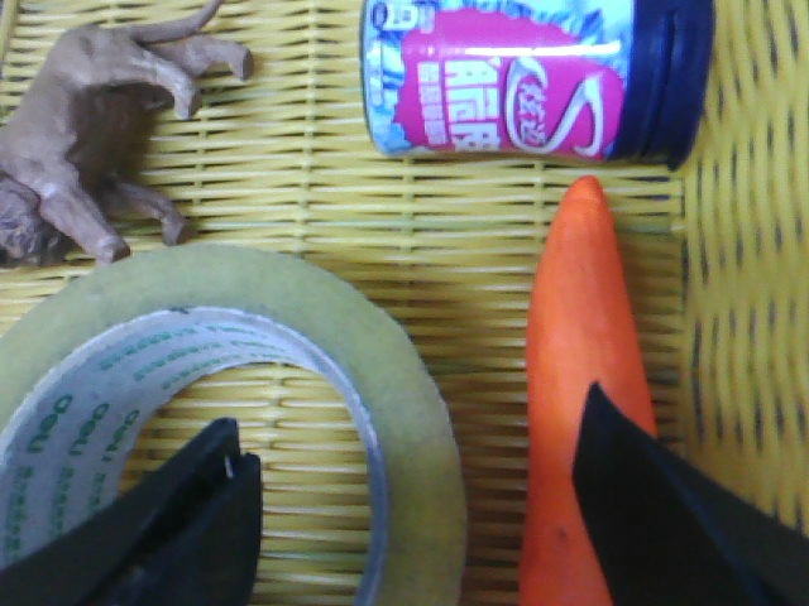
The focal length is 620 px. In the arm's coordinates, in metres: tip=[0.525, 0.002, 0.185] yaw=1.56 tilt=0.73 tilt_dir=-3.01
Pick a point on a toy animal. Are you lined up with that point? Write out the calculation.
Toy animal: pixel (103, 126)
Spot straight below the gripper: (417, 459)
Error right in the picture: about -0.089 m
Error up in the picture: about 0.095 m
Picture right, in the arm's axes = (cos(yaw), sin(yaw)) = (cos(1.56), sin(1.56)) = (0.011, 1.000)
Picture up, in the arm's axes = (-sin(yaw), cos(yaw)) = (-1.000, 0.011)
Move = error right * picture right + error up * picture up = -0.089 * (0.011, 1.000) + 0.095 * (-1.000, 0.011) = (-0.096, -0.088) m
Goal = tip + move = (0.525, 0.002) + (-0.096, -0.088) = (0.429, -0.086) m
Length of the move = sqrt((-0.096)^2 + (-0.088)^2) = 0.130 m
Lined up (within 0.02 m)? 0.130 >= 0.02, so no
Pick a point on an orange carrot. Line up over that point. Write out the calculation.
Orange carrot: pixel (584, 380)
Spot straight below the gripper: (417, 459)
Error right in the picture: about 0.036 m
Error up in the picture: about 0.018 m
Picture right, in the arm's axes = (cos(yaw), sin(yaw)) = (cos(1.56), sin(1.56)) = (0.011, 1.000)
Picture up, in the arm's axes = (-sin(yaw), cos(yaw)) = (-1.000, 0.011)
Move = error right * picture right + error up * picture up = 0.036 * (0.011, 1.000) + 0.018 * (-1.000, 0.011) = (-0.018, 0.036) m
Goal = tip + move = (0.525, 0.002) + (-0.018, 0.036) = (0.507, 0.038) m
Length of the move = sqrt((-0.018)^2 + 0.036^2) = 0.040 m
Lined up to begin with (within 0.02 m)? 0.040 >= 0.02, so no
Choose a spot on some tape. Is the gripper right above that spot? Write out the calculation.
Tape: pixel (254, 380)
Spot straight below the gripper: (417, 459)
Error right in the picture: about -0.052 m
Error up in the picture: about 0.027 m
Picture right, in the arm's axes = (cos(yaw), sin(yaw)) = (cos(1.56), sin(1.56)) = (0.011, 1.000)
Picture up, in the arm's axes = (-sin(yaw), cos(yaw)) = (-1.000, 0.011)
Move = error right * picture right + error up * picture up = -0.052 * (0.011, 1.000) + 0.027 * (-1.000, 0.011) = (-0.028, -0.052) m
Goal = tip + move = (0.525, 0.002) + (-0.028, -0.052) = (0.497, -0.050) m
Length of the move = sqrt((-0.028)^2 + (-0.052)^2) = 0.059 m
Lined up (within 0.02 m)? 0.059 >= 0.02, so no
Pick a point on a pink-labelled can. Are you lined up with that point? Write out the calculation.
Pink-labelled can: pixel (518, 78)
Spot straight below the gripper: (417, 459)
Error right in the picture: about 0.026 m
Error up in the picture: about 0.084 m
Picture right, in the arm's axes = (cos(yaw), sin(yaw)) = (cos(1.56), sin(1.56)) = (0.011, 1.000)
Picture up, in the arm's axes = (-sin(yaw), cos(yaw)) = (-1.000, 0.011)
Move = error right * picture right + error up * picture up = 0.026 * (0.011, 1.000) + 0.084 * (-1.000, 0.011) = (-0.084, 0.027) m
Goal = tip + move = (0.525, 0.002) + (-0.084, 0.027) = (0.441, 0.029) m
Length of the move = sqrt((-0.084)^2 + 0.027^2) = 0.088 m
Lined up (within 0.02 m)? 0.088 >= 0.02, so no
